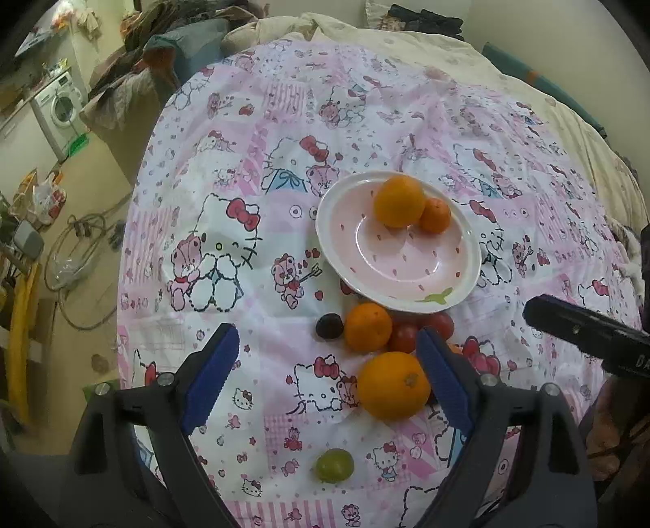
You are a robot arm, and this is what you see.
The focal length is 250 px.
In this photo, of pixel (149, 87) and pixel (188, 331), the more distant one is pixel (149, 87).
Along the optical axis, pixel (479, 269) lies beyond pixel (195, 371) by 172 millimeters.
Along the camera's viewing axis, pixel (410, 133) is 371 millimeters out.
